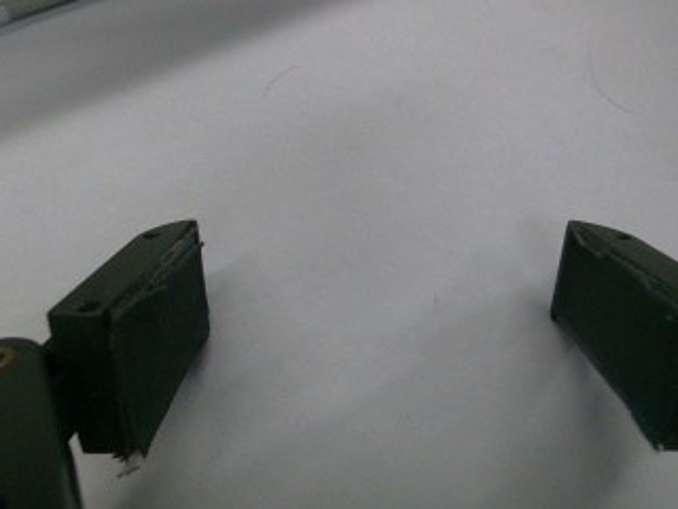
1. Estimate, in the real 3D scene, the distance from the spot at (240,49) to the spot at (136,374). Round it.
11 centimeters
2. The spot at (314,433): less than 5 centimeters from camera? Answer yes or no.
No
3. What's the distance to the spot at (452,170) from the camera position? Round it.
12 centimeters
